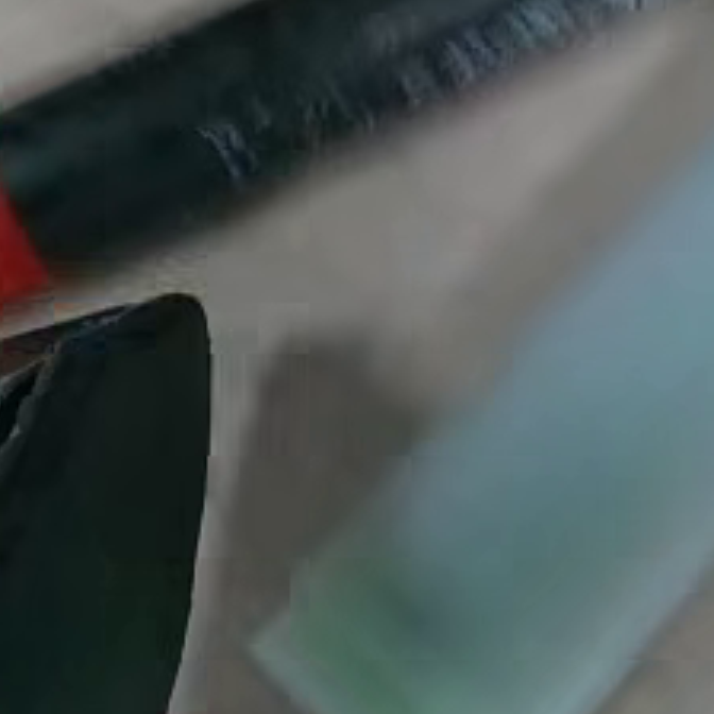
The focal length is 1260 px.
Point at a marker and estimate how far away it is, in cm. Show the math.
Position in the image: (183, 129)
Edge pixels: (232, 10), (301, 164)
Apparent size = sqrt((301 - 232)^2 + (164 - 10)^2) = 169 px
Real size ≈ 1.6 cm
Depth = focal length * real size / apparent size = 1260 * 1.6 / 169 = 11.9 cm
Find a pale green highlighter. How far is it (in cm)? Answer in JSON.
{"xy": [502, 581], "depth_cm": 10.4}
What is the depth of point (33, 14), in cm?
13.6
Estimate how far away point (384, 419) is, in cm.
11.4
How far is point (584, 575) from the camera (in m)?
0.105
